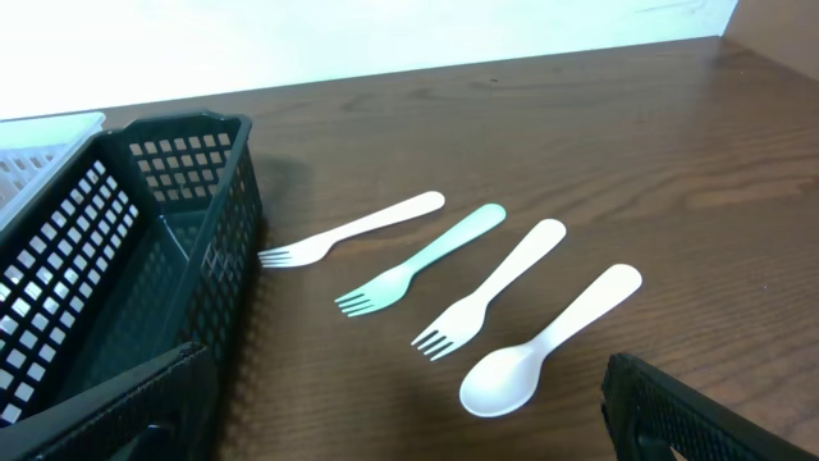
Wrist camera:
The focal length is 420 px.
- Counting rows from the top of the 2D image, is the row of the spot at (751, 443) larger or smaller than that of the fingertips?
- larger
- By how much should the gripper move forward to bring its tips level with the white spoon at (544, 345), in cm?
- 13 cm
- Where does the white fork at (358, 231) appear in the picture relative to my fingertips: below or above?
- above
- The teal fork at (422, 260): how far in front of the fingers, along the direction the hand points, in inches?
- 8 in
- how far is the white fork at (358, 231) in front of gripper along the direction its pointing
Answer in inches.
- 9 in
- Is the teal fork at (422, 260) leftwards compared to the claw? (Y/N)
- N
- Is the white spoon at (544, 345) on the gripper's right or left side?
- right
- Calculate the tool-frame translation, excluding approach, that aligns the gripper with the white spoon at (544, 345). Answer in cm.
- right by 8 cm and down by 10 cm
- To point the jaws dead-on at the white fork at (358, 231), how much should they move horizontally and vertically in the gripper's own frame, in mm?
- left by 40 mm and down by 73 mm
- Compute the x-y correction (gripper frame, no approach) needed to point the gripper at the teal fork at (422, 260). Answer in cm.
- right by 1 cm and down by 8 cm
